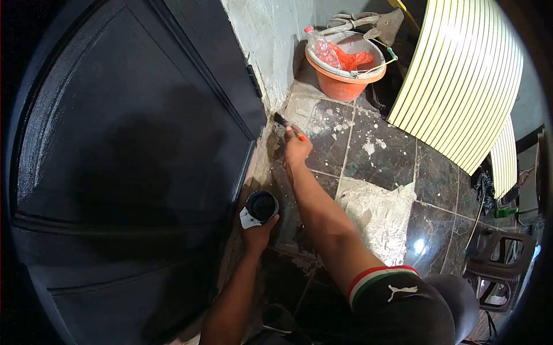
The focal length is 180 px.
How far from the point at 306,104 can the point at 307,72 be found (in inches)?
6.70

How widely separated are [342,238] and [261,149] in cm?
43.5

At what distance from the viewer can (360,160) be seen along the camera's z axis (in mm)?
596

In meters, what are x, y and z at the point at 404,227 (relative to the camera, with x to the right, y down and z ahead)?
(0.474, 0.197, 0.517)

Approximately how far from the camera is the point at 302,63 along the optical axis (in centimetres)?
68.0

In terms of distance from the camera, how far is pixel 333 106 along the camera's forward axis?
25.57 inches

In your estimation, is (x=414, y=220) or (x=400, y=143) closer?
(x=414, y=220)

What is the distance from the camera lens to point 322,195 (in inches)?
15.89

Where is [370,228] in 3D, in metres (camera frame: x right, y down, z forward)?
(0.328, 0.190, 0.543)

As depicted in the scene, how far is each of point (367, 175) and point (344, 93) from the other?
0.31m

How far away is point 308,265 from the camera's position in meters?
0.55

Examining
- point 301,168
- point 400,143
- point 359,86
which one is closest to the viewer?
point 301,168

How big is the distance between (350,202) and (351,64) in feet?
1.69

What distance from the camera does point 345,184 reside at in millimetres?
590

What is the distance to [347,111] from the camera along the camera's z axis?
0.64 meters

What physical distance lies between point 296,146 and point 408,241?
1.826 ft

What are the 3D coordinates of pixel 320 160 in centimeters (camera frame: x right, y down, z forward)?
(15.1, -5.0, 62.0)

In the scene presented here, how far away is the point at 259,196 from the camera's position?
57.5cm

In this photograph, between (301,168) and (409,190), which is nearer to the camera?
(301,168)

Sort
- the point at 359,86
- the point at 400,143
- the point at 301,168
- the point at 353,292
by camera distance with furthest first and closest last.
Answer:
the point at 400,143
the point at 359,86
the point at 301,168
the point at 353,292

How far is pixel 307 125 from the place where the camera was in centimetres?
65.0

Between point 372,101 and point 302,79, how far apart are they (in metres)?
0.32
